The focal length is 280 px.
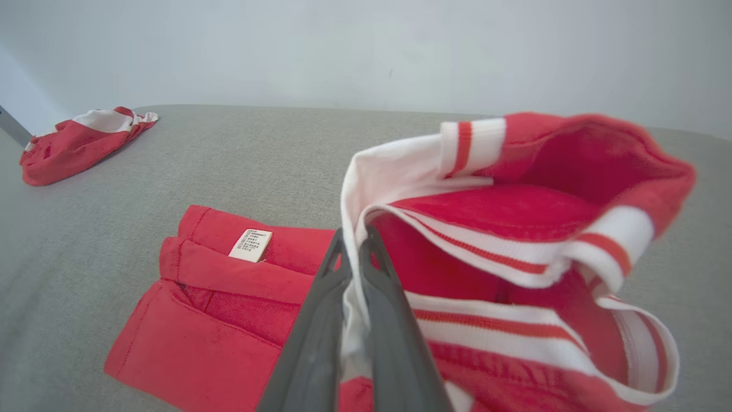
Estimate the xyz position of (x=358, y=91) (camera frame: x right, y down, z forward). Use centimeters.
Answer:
(-1.5, -26.9, 56.1)

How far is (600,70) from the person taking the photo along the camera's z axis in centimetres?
42.0

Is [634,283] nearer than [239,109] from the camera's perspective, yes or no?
Yes

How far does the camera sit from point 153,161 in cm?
38.0

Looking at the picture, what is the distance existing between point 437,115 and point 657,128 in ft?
0.905

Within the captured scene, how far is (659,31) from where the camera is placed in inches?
14.35

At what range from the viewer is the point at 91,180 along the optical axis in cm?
37.8

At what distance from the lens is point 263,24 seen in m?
0.519

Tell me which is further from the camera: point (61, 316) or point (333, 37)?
point (333, 37)

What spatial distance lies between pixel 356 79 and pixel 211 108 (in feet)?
0.891

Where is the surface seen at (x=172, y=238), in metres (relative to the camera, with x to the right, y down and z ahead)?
(-0.176, 0.012, 0.252)

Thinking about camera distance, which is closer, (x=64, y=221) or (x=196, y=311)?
(x=196, y=311)

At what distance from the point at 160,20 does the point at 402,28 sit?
0.516 metres

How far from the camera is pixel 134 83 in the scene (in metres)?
0.713

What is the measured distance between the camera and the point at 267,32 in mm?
527

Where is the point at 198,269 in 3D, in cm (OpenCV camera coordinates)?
(-14.0, 3.6, 23.2)

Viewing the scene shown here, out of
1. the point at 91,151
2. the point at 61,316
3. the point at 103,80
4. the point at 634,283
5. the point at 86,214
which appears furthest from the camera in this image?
the point at 103,80

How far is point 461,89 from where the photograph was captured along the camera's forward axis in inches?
19.75

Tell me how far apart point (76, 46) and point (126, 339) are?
91.4 centimetres

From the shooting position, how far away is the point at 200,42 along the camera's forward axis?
579 mm

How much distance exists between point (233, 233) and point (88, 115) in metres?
0.343

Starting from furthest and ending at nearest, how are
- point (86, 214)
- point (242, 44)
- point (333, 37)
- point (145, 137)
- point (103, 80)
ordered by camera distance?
point (103, 80) → point (242, 44) → point (333, 37) → point (145, 137) → point (86, 214)

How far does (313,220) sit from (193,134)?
0.289m
